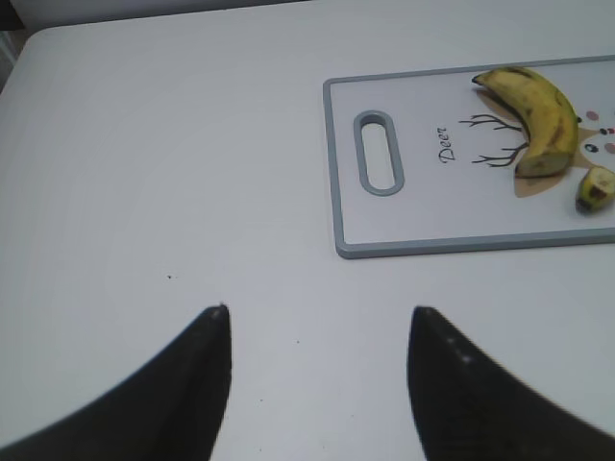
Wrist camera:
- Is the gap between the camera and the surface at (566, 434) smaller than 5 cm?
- No.
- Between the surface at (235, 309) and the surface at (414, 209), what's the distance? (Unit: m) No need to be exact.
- 0.18 m.
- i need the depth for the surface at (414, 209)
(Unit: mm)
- 416 mm.
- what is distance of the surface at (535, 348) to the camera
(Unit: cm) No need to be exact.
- 34 cm.
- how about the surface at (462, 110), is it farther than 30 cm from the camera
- Yes.
